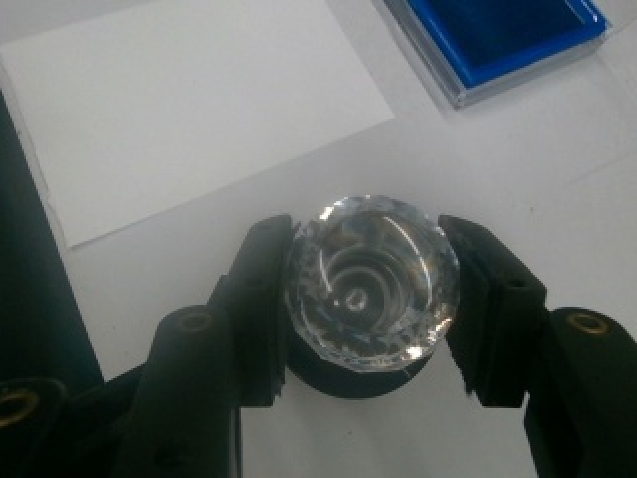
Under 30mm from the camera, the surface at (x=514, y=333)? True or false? false
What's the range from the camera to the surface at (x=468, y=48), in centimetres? 19.6cm
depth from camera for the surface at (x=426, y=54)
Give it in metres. 0.206m
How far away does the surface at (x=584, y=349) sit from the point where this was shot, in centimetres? 6.3cm
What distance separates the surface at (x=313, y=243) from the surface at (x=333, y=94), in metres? 0.131m
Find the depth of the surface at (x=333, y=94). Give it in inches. 7.9in
